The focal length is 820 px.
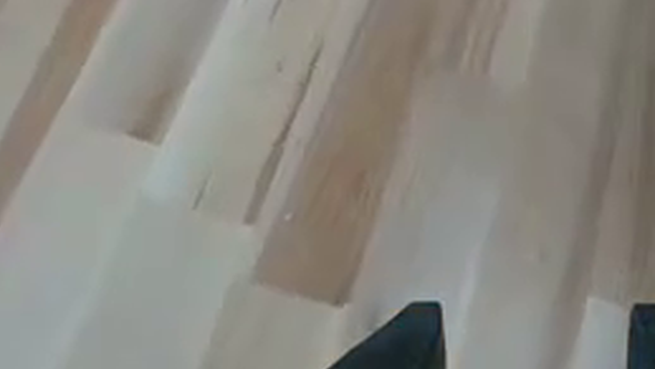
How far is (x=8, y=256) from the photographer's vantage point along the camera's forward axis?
1.061 feet

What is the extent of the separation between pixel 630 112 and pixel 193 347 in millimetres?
206

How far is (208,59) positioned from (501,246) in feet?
0.48

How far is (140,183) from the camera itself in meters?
0.34

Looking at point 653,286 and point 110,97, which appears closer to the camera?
point 653,286

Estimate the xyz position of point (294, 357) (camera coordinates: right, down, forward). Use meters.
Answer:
(-0.011, 0.063, 0.303)

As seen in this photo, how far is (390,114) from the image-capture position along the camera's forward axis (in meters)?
0.35

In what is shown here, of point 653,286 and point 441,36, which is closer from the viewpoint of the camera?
point 653,286

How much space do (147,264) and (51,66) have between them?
0.320 feet

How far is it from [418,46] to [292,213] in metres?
0.10

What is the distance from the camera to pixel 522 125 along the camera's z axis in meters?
0.34

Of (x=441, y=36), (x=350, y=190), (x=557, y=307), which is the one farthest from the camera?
(x=441, y=36)

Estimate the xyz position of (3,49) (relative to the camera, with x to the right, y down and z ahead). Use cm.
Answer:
(-13.0, -5.5, 36.4)

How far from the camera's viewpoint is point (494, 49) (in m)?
0.36

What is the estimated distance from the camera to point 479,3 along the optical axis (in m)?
0.37

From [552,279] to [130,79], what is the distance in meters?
0.19

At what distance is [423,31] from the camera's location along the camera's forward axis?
1.199ft

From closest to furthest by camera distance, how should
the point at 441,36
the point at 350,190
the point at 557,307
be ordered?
the point at 557,307, the point at 350,190, the point at 441,36

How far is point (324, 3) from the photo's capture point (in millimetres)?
373

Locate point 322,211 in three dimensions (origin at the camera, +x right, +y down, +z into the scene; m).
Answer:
(0.000, 0.011, 0.328)

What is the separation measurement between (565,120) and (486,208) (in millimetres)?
56

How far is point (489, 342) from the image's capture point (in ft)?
0.99
